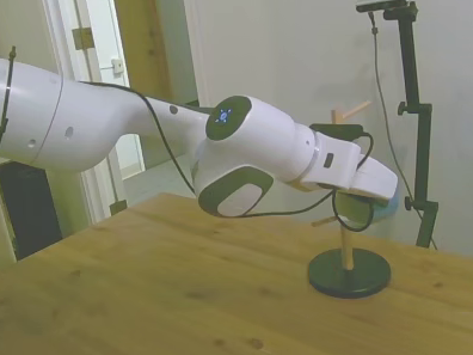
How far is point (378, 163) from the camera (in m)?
0.626
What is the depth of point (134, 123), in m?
0.509
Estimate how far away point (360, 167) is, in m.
0.623
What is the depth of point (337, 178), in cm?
61.1
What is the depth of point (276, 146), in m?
0.591
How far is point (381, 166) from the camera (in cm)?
62.8
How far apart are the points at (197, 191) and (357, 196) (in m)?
0.298
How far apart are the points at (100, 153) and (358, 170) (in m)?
0.341
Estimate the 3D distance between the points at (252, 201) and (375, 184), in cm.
17.5
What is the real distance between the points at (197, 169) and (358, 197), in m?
0.297
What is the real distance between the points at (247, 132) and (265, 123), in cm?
2.7
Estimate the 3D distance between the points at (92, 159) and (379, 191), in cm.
37.8
